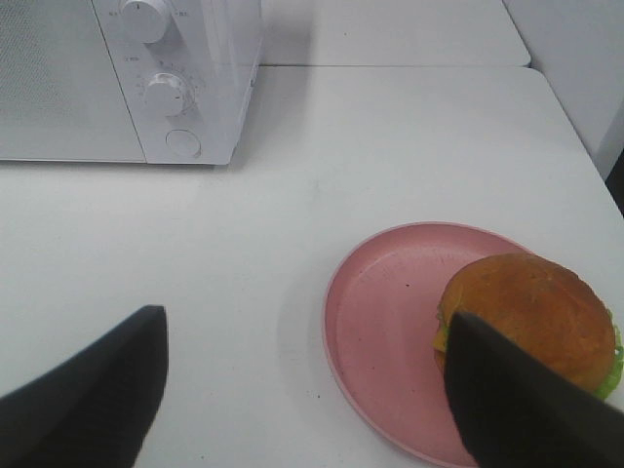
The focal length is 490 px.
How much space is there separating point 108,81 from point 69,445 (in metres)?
0.454

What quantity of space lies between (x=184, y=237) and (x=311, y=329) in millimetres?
162

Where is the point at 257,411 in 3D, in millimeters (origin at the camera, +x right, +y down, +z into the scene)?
(-40, 143, 357)

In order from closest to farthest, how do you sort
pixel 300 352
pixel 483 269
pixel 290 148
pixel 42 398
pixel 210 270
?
pixel 42 398, pixel 483 269, pixel 300 352, pixel 210 270, pixel 290 148

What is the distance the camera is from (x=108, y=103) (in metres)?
0.482

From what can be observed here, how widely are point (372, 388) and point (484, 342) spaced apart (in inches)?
11.08

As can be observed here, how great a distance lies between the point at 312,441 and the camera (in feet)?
1.121

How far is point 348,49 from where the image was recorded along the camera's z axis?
28.58 inches

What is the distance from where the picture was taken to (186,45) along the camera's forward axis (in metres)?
0.433

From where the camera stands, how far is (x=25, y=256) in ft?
1.541

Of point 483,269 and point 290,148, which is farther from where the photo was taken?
point 290,148

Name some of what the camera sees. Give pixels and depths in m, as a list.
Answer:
- desk (292, 196): 0.513 m
- pink plate (389, 321): 0.404 m
- burger (530, 317): 0.293 m

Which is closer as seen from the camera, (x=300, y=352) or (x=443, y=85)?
(x=300, y=352)

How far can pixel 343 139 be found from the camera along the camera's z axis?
57.7 cm

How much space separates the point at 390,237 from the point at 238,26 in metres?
0.295

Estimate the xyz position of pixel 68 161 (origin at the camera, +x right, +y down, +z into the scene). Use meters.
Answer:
(-0.278, -0.062, 0.561)

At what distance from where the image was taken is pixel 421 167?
0.541 meters

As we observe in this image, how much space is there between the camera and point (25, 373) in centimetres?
38.5
